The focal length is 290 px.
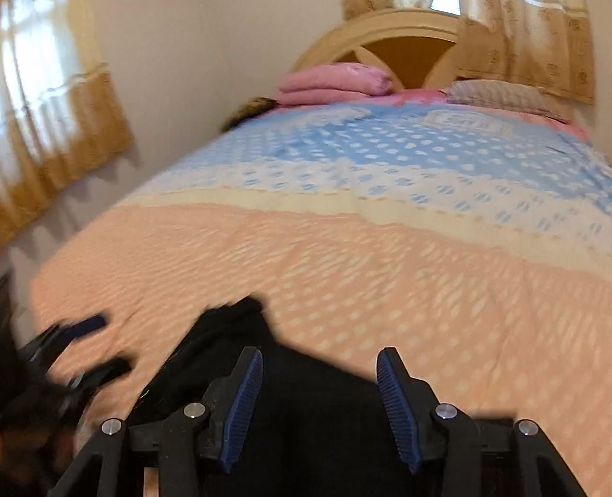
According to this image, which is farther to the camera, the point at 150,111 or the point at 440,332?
the point at 150,111

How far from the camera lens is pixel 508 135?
26.77 inches

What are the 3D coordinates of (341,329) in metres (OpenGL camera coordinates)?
(0.032, -0.072, -0.253)

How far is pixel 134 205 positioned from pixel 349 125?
2.303 ft

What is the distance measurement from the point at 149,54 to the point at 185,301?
1965 mm

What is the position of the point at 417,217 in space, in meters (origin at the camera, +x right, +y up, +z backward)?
(0.157, 0.047, -0.392)

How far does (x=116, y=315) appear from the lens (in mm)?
356

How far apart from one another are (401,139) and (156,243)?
62.3 cm

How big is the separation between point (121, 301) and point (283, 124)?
946 millimetres

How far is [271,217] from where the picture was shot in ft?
1.561

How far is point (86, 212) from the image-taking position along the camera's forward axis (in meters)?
1.362

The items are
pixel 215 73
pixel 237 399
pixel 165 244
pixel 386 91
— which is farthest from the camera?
pixel 215 73

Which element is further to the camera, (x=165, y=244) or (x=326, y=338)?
(x=165, y=244)

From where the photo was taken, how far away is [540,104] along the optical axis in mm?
926

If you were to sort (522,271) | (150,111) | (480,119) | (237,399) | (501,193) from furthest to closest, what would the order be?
(150,111) > (480,119) > (501,193) > (522,271) > (237,399)

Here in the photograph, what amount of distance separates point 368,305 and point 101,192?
5.853 feet

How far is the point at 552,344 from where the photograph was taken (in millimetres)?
175

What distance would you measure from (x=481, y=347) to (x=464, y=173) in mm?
398

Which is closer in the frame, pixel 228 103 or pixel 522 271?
pixel 522 271

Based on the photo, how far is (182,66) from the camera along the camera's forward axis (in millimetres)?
1680

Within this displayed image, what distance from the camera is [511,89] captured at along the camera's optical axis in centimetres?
99.8

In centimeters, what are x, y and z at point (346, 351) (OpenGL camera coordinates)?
(3.3, -8.5, -23.1)

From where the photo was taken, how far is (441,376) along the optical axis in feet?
0.615
